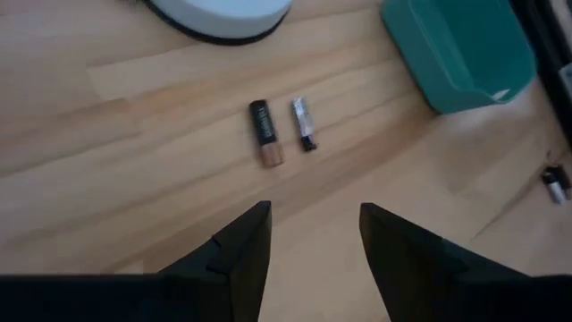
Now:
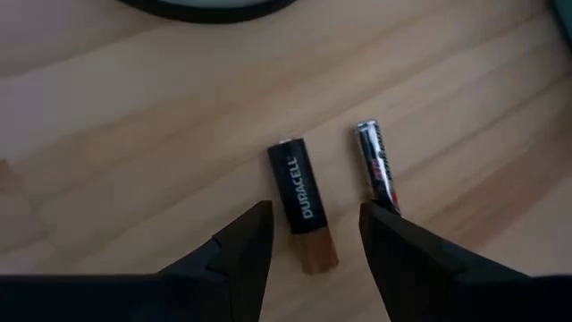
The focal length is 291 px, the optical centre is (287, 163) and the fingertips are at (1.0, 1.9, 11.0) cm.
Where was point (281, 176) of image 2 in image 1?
[255, 116]
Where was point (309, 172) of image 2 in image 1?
[269, 117]
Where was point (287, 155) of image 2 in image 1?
[259, 105]
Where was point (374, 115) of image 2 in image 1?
[304, 97]
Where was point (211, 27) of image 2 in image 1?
[226, 47]
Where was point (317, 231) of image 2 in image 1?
[272, 143]
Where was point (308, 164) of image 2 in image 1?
[269, 111]
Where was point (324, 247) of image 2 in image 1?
[276, 153]
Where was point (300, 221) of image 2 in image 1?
[263, 138]
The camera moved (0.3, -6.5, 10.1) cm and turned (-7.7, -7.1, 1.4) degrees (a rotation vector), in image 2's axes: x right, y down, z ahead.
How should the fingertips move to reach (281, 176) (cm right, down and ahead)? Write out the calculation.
In image 1: (255, 116)
Lens distortion: small
With the camera's turn undone = (255, 116) rotated by (7.7, 7.1, -1.4) degrees = (289, 75)
Shift in y = 75 − 176 = -101 px
Pixels from centre = 75 − 163 = -88 px
Depth = (focal length × move down − pixels from centre × move ahead) / shift = (291 × (-6.5) − (-88) × 10.1) / (-101) = (-1891.5 − (-888.8)) / (-101) = -1002.7 / (-101) = 9.9 cm
Right of the camera = (x − centre x) × depth / focal length = (281 − 287) × 9.9 / 291 = -0.2 cm
Down from the camera = (y − centre y) × depth / focal length = (176 − 163) × 9.9 / 291 = 0.4 cm
Offset = (right, down, depth) − fingertips = (-0.2, 0.4, 9.9) − (1.0, 1.9, 11.0) = (-1.2, -1.5, -1.1) cm
Would the fingertips close on that exact spot? maybe
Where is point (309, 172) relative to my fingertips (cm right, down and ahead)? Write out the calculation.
In image 1: (269, 117)
Lens distortion: small
With the camera's turn undone = (269, 117) rotated by (7.7, 7.1, -1.4) degrees = (304, 76)
Shift in y = 76 − 172 = -96 px
Pixels from centre = 76 − 163 = -87 px
Depth = (focal length × move down − pixels from centre × move ahead) / shift = (291 × (-6.5) − (-87) × 10.1) / (-96) = (-1891.5 − (-878.7)) / (-96) = -1012.8 / (-96) = 10.5 cm
Right of the camera = (x − centre x) × depth / focal length = (309 − 287) × 10.5 / 291 = 0.8 cm
Down from the camera = (y − centre y) × depth / focal length = (172 − 163) × 10.5 / 291 = 0.3 cm
Offset = (right, down, depth) − fingertips = (0.8, 0.3, 10.5) − (1.0, 1.9, 11.0) = (-0.2, -1.6, -0.5) cm
Would the fingertips close on that exact spot? maybe
